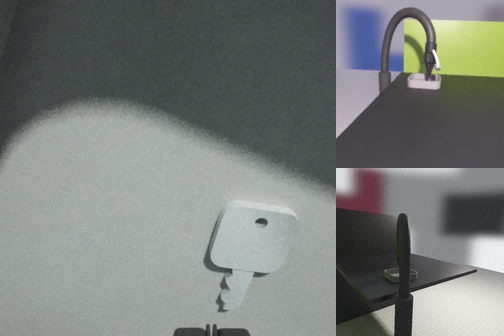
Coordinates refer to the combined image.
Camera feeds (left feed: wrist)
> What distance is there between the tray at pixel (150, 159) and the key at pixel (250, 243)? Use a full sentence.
The segment joining the tray at pixel (150, 159) and the key at pixel (250, 243) has a length of 42 millimetres.
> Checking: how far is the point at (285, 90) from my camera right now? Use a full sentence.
The distance from the camera to the point at (285, 90) comes out to 111 millimetres.
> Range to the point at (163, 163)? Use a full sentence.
The image puts the point at (163, 163) at a depth of 121 millimetres.
